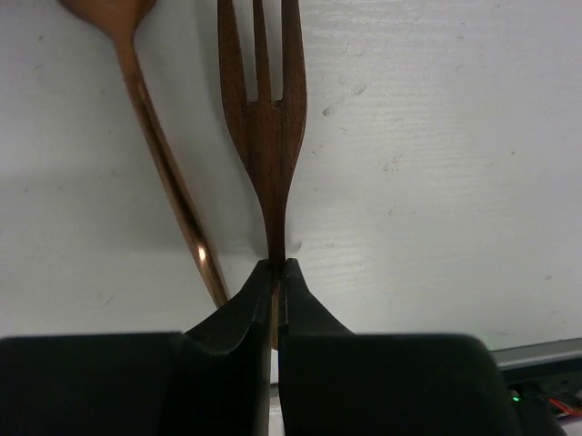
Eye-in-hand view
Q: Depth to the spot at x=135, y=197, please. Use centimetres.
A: 12.1
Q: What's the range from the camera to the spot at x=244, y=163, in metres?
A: 0.116
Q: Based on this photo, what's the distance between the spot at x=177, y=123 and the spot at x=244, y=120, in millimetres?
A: 20
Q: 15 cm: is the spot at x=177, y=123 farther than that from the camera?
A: No.
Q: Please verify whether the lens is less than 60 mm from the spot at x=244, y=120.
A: No.
